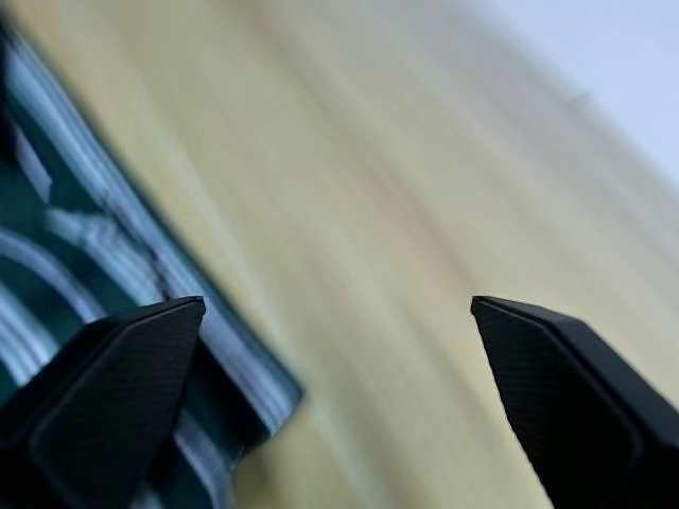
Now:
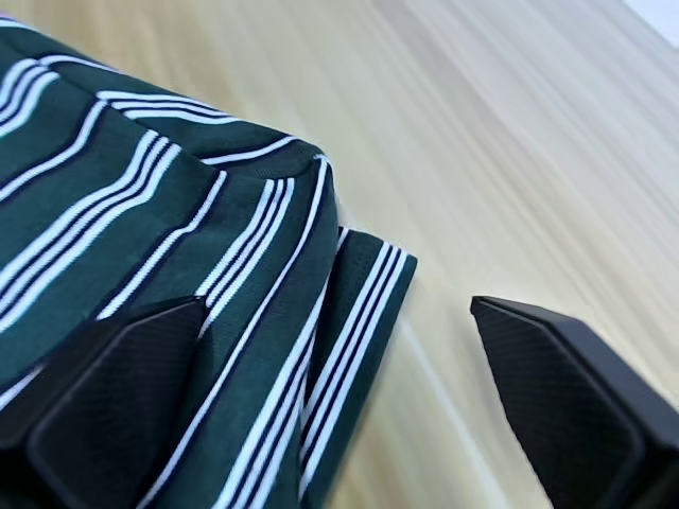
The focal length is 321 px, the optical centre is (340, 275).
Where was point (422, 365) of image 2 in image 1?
[254, 282]
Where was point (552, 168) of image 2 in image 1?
[405, 148]
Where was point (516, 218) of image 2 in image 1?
[363, 184]
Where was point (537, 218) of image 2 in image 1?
[382, 185]
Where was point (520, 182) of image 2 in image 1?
[373, 157]
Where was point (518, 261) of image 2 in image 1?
[357, 215]
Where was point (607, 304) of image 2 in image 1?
[429, 250]
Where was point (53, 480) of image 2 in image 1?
on the gripper
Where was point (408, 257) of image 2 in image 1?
moved
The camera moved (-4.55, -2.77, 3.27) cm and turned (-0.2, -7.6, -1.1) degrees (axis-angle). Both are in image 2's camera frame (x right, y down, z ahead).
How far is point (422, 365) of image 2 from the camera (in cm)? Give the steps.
In image 1: (254, 282)
Lens distortion: small
With the camera's turn undone = (254, 282) rotated by (0.2, 7.6, 1.1) degrees = (298, 280)
Disparity in x = 298 - 422 = -124 px
Pixels from centre = 298 - 340 = -42 px
Depth = (focal length * move right - pixels from centre * move ahead) / disparity = (321 * (-4.55) - (-42) * 3.27) / (-124) = (-1460.55 - (-137.34)) / (-124) = -1323.21 / (-124) = 10.7 cm
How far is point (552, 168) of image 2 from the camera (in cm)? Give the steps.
In image 1: (405, 148)
Lens distortion: small
With the camera's turn undone = (405, 148) rotated by (0.2, 7.6, 1.1) degrees = (454, 144)
Disparity in x = 454 - 552 = -98 px
Pixels from centre = 454 - 340 = 114 px
Depth = (focal length * move right - pixels from centre * move ahead) / disparity = (321 * (-4.55) - 114 * 3.27) / (-98) = (-1460.55 - 372.78) / (-98) = -1833.33 / (-98) = 18.7 cm
